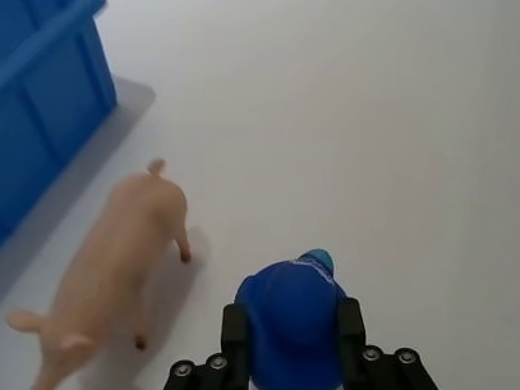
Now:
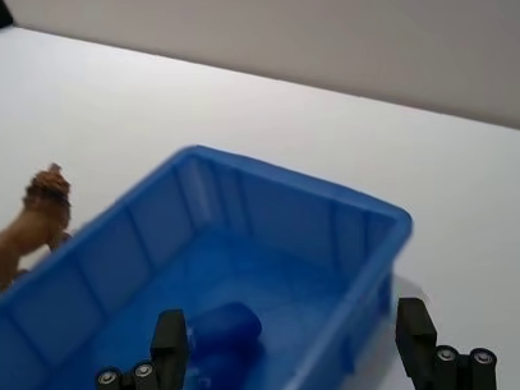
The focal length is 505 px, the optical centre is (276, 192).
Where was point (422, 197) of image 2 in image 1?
[162, 10]
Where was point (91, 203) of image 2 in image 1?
out of view
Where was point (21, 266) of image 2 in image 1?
out of view
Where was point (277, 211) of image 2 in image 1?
out of view
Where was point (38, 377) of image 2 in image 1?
out of view
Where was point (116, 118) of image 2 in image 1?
out of view
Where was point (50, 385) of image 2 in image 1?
out of view
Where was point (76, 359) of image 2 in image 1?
out of view
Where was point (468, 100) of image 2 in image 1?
out of view
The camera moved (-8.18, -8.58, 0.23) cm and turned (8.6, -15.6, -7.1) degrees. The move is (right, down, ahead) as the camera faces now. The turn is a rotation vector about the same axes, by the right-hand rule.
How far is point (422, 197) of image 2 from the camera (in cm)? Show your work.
Same point in image 1: (162, 10)
Lens distortion: small
With the camera's turn undone = (162, 10) rotated by (-8.6, 15.6, 7.1) degrees = (320, 91)
Shift in y = 91 − 197 = -106 px
Pixels from centre = 91 − 192 = -101 px
Depth = (focal length × move down − pixels from centre × move ahead) / shift = (505 × (-8.58) − (-101) × 0.23) / (-106) = (-4332.9 − (-23.23)) / (-106) = -4309.67 / (-106) = 40.7 cm
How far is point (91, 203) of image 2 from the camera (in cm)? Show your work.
Same point in image 1: out of view, so can't triangulate
Depth ≈ 45.3 cm
